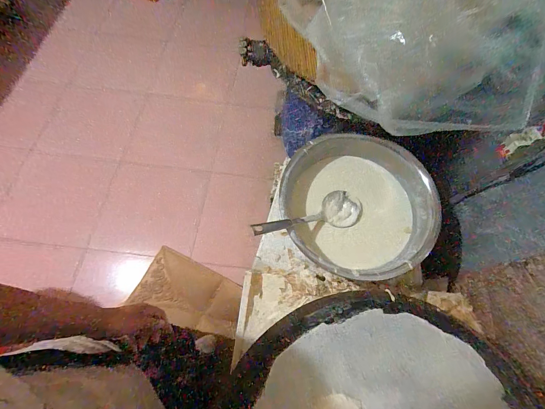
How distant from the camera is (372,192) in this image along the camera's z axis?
30.44 inches

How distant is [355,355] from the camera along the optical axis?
1.394 feet

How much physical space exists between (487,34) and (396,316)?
1.827 ft

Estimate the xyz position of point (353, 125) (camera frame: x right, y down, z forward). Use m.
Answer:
(0.212, -0.209, 0.704)

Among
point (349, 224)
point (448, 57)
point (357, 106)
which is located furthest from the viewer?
point (349, 224)

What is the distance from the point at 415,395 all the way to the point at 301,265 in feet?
1.225

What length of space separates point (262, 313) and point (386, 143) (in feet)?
1.796

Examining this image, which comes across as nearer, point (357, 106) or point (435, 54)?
point (435, 54)

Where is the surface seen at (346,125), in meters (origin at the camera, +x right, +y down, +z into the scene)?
(0.196, -0.209, 0.710)

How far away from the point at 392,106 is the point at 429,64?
0.371 feet

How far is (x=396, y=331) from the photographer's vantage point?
0.434 metres

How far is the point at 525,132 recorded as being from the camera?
1.749 ft

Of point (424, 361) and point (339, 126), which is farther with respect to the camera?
point (339, 126)

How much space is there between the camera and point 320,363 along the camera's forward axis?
0.422m

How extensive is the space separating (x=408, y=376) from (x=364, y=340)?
0.254 feet

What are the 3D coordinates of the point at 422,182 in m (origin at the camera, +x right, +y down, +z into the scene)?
(0.394, -0.058, 0.699)

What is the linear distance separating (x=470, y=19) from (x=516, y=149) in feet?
0.914

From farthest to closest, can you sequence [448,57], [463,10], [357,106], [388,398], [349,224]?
1. [349,224]
2. [357,106]
3. [448,57]
4. [463,10]
5. [388,398]

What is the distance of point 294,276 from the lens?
2.372ft

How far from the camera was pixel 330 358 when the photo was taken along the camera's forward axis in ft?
1.393

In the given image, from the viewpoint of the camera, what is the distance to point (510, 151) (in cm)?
55.8

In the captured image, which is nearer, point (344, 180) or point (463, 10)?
point (463, 10)

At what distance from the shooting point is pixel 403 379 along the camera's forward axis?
1.340ft
